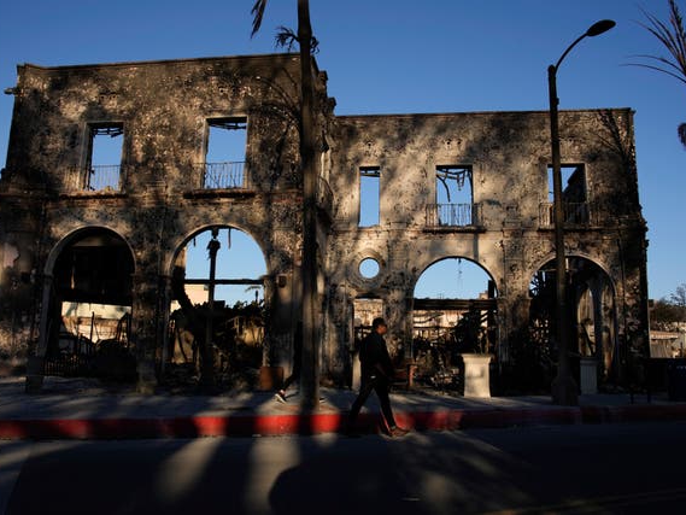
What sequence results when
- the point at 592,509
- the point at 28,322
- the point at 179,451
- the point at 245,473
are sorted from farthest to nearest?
the point at 28,322, the point at 179,451, the point at 245,473, the point at 592,509

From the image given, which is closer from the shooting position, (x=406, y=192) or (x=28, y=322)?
(x=28, y=322)

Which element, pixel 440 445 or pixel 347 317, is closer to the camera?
pixel 440 445

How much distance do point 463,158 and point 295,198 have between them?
688 centimetres

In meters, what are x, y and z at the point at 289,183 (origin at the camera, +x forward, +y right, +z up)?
(17.16, -1.52, 2.11)

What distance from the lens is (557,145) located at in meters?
13.1

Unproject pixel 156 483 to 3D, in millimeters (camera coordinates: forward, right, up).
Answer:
(5388, -1690, -2038)

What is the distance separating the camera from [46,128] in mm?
18679

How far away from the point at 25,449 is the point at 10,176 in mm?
13501

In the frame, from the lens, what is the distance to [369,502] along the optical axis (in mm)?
4815

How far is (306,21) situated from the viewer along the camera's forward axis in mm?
11940

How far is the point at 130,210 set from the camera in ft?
58.1

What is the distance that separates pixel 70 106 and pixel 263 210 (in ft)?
24.1

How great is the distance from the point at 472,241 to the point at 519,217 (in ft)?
5.74

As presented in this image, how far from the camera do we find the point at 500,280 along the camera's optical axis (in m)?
20.0

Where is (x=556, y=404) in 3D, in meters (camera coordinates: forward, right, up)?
(12.13, 4.28, -2.95)

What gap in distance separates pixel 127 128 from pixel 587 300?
721 inches

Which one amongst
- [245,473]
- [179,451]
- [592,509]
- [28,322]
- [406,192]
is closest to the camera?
[592,509]

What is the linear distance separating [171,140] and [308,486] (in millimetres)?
14654

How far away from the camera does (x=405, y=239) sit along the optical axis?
20.5 metres

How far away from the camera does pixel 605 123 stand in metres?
20.6

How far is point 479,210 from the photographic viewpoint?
2039 centimetres
